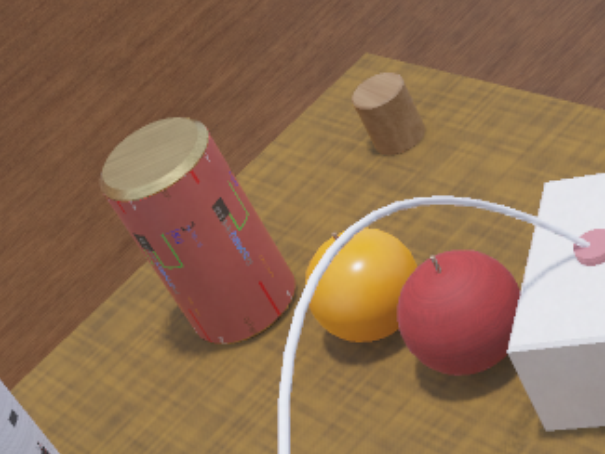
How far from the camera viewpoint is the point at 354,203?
3.134 feet

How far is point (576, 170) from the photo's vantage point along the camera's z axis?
2.916 feet

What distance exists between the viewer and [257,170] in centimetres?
102.8

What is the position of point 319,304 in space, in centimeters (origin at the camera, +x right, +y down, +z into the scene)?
(0.9, 4.1, 82.9)

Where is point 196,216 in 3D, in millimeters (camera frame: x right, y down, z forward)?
(-57, -5, 844)

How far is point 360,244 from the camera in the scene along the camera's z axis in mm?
827

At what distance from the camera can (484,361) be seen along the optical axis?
0.775 meters

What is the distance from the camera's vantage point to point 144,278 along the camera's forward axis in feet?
3.253

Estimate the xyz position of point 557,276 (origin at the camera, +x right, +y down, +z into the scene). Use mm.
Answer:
(120, 23, 737)

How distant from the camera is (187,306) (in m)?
0.888

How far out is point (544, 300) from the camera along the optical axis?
728mm

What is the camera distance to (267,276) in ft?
2.903
